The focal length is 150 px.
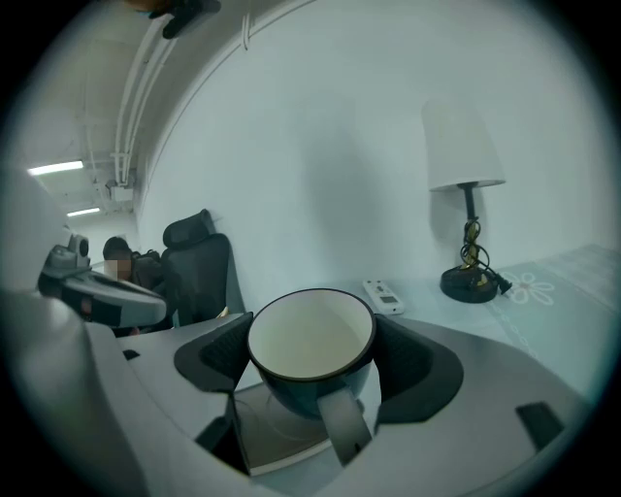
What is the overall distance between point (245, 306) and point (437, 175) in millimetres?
835

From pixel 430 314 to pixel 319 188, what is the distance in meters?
0.387

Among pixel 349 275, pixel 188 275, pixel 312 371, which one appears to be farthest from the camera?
pixel 188 275

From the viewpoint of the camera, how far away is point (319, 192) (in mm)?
398

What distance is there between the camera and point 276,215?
0.481 meters

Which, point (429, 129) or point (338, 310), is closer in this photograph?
point (338, 310)

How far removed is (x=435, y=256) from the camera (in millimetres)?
297

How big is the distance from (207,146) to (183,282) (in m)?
0.742

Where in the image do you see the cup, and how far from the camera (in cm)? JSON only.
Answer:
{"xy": [309, 338], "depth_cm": 8.1}

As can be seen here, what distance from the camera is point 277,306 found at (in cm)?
9.8

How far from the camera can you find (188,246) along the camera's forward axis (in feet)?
2.112

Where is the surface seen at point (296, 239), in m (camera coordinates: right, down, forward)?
(-0.048, -0.025, 0.463)

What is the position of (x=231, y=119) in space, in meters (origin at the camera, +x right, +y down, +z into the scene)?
(-0.363, -0.576, 0.491)

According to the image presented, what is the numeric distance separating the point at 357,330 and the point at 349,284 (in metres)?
0.321

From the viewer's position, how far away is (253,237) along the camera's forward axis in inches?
21.41

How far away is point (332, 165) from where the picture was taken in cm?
36.5

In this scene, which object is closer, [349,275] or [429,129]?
[429,129]

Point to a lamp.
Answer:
(467, 193)

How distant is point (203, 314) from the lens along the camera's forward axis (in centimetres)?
59.0
